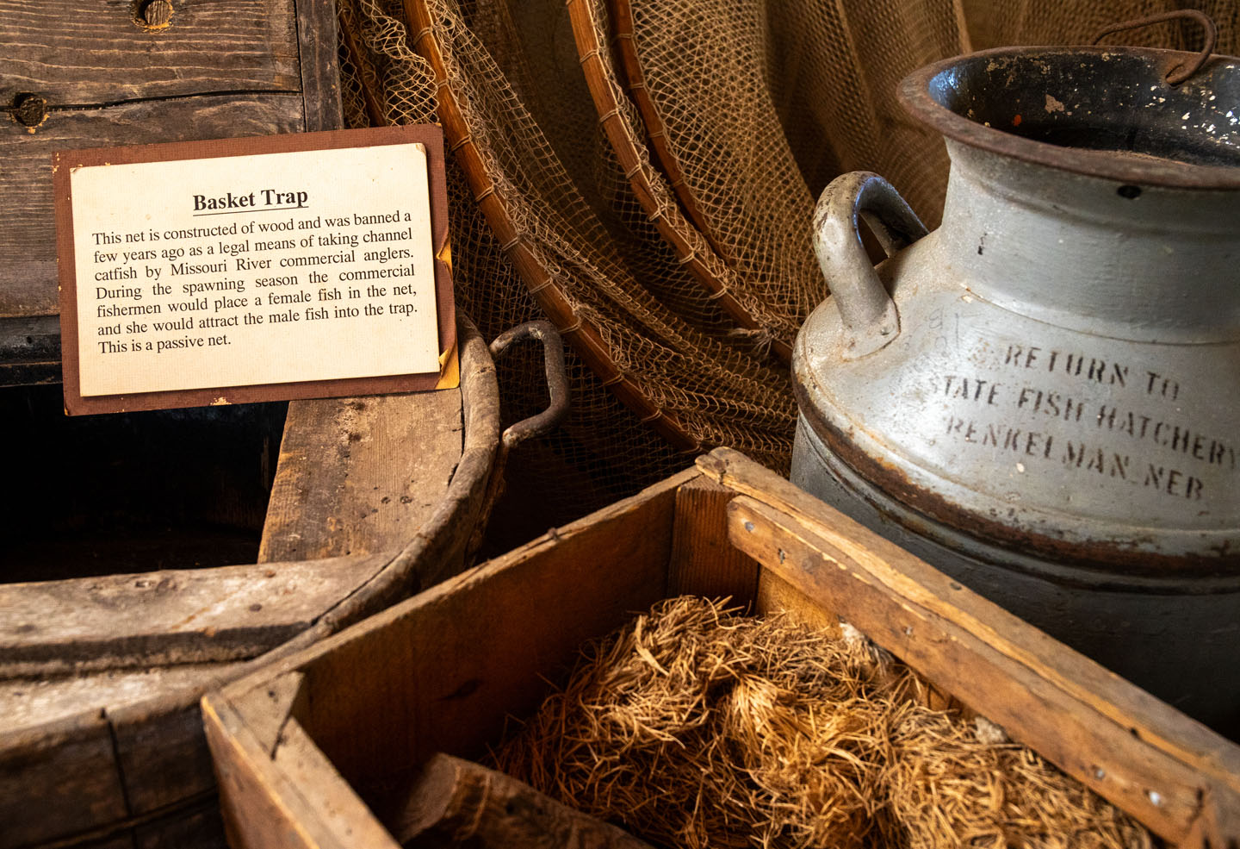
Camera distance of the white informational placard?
approximately 28.6 inches
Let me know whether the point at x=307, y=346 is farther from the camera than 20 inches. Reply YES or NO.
YES
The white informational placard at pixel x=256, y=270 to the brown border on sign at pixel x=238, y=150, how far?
approximately 2.5 inches
